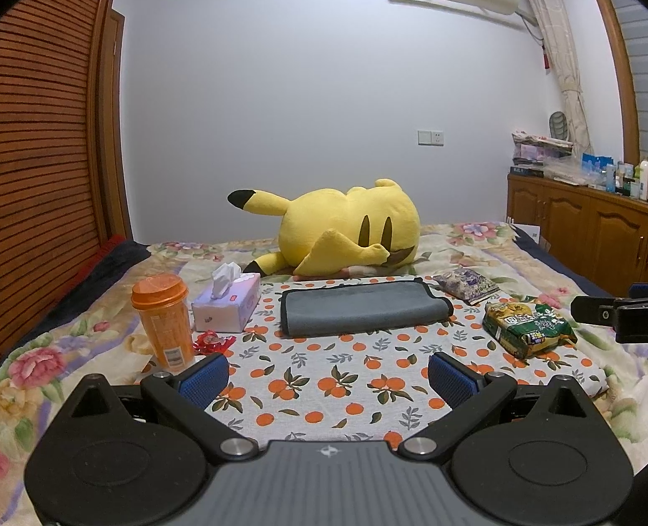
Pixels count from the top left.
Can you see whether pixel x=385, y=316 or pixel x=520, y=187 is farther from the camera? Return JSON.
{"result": "pixel x=520, y=187"}
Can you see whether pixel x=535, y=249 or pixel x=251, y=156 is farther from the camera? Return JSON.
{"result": "pixel x=251, y=156"}
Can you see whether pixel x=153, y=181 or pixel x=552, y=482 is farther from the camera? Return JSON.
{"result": "pixel x=153, y=181"}
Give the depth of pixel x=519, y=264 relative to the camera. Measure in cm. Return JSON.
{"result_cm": 82.6}
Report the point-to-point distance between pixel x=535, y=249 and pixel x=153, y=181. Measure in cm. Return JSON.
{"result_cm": 209.2}
